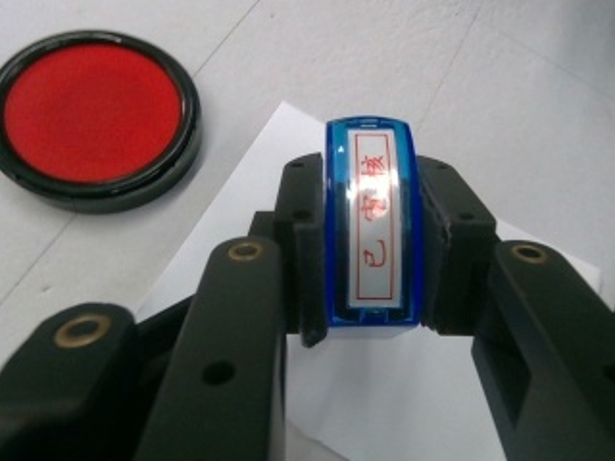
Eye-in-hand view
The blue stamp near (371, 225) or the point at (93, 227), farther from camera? point at (93, 227)
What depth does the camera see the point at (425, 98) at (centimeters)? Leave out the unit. 18.7
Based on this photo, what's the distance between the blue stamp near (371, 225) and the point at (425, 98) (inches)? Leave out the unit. 4.5
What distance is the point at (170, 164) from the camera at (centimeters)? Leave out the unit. 14.6
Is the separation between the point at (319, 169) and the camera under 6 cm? No
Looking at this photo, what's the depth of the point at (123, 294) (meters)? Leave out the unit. 0.141
